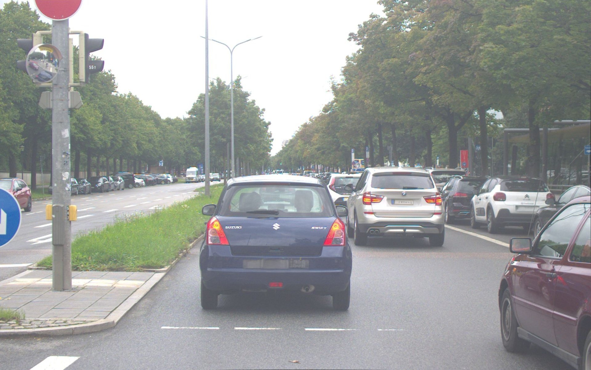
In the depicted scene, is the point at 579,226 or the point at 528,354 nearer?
the point at 579,226

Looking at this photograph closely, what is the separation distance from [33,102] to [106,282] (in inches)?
2576

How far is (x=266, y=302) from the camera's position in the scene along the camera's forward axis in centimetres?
1081

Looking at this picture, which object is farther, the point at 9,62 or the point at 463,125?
the point at 9,62

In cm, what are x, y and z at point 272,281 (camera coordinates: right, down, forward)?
(-21, 102, 1086)

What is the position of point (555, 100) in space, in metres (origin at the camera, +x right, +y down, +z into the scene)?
(7.20, -2.20, 28.98)

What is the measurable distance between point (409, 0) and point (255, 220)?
38453 mm

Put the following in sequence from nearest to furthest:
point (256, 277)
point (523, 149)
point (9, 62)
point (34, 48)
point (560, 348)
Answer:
point (560, 348) < point (256, 277) < point (9, 62) < point (523, 149) < point (34, 48)

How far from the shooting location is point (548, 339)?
8009 mm

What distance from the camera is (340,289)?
10844 mm

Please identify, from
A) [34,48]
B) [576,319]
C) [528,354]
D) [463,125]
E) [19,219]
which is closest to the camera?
[576,319]

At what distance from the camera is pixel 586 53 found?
26.4 metres

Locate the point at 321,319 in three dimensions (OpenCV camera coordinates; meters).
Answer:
(0.29, 1.47, 11.27)

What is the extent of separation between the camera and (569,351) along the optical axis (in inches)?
287

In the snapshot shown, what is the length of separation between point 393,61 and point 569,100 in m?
21.9

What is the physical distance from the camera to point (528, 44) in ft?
88.8

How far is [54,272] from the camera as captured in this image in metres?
15.2

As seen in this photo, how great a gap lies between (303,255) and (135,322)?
1824mm

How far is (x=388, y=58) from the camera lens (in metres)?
48.1

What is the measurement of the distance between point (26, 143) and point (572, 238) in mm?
68312

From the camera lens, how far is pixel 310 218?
10.9 meters

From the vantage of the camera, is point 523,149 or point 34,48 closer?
point 523,149

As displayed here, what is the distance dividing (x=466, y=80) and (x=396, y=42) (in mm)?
9204
